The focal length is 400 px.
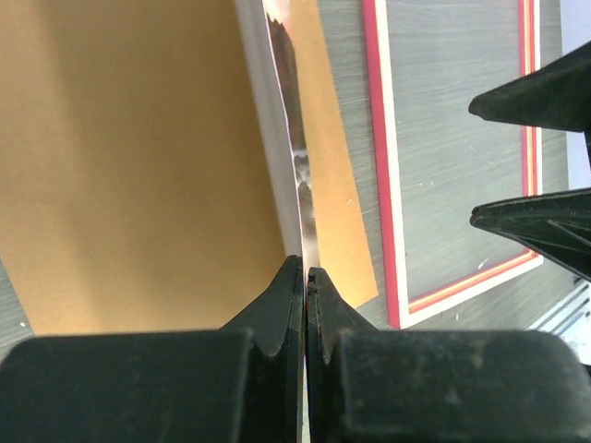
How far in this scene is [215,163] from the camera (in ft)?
1.14

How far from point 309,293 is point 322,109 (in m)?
0.32

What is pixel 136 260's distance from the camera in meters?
0.32

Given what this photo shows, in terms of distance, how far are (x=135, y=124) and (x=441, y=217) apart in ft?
1.24

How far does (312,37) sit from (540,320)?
2.022 ft

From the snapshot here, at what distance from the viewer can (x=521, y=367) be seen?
3.1cm

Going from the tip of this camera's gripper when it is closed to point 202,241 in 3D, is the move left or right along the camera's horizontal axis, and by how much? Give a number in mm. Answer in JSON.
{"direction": "left", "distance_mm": 83}

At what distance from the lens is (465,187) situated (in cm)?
53.4

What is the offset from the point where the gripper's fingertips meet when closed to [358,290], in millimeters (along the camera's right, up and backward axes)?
(66, -58, -290)

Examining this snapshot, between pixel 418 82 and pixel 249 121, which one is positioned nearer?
pixel 249 121

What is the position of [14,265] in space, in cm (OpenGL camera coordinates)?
(-18.9, -3.0, -27.7)

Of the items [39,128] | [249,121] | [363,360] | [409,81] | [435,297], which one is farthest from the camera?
[435,297]

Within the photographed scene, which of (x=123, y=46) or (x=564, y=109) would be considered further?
(x=123, y=46)

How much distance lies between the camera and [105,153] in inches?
11.87

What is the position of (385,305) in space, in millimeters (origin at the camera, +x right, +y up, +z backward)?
(107, -100, -467)

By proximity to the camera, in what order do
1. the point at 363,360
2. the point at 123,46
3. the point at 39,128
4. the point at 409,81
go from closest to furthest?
the point at 363,360 → the point at 39,128 → the point at 123,46 → the point at 409,81

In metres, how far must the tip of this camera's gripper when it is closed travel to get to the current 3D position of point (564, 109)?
0.21

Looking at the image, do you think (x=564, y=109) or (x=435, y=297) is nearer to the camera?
(x=564, y=109)

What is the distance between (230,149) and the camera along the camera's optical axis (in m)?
0.35

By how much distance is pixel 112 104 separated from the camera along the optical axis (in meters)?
0.30

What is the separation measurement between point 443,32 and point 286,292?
495 mm

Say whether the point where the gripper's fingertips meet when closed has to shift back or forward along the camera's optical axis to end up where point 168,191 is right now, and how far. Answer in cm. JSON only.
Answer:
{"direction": "forward", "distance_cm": 17.7}

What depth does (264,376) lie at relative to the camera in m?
0.04

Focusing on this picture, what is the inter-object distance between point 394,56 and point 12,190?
386 millimetres

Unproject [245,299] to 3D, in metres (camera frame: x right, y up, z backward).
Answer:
(-0.045, -0.072, -0.369)

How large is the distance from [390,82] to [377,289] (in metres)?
0.23

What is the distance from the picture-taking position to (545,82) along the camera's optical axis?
22.4cm
